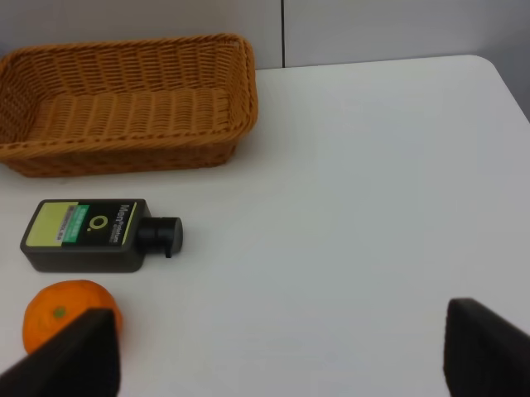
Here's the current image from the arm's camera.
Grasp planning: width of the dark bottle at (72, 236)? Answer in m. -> About 0.064m.
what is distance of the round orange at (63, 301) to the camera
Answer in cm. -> About 37.0cm.
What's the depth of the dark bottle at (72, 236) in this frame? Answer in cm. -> About 42.9cm.
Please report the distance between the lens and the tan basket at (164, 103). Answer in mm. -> About 619mm.
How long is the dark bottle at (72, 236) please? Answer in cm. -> About 13.3cm.
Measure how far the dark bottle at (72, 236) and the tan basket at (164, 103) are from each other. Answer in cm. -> About 24.6cm.
